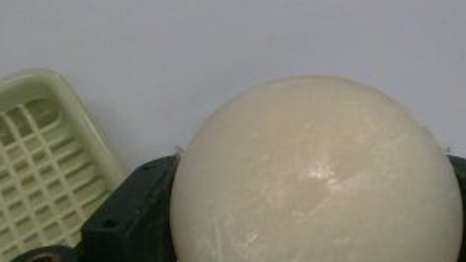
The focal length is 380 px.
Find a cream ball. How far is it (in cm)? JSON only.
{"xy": [317, 203], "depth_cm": 7.0}
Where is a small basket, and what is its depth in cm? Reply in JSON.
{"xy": [12, 165], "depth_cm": 17.6}
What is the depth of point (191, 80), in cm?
22.5
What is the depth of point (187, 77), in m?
0.227
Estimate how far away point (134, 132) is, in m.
0.206
